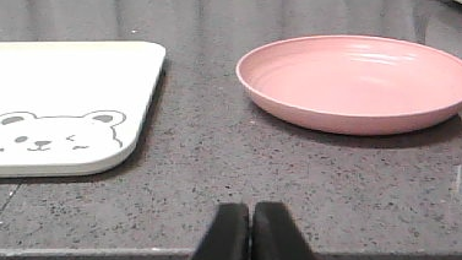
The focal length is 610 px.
Prompt: Lateral shift needed to align the end effector with the round pink plate?
Response: Right 9.8 cm.

Prompt: How far is it, along the gripper's heading, from the fingertips to the round pink plate?
Response: 39.7 cm.

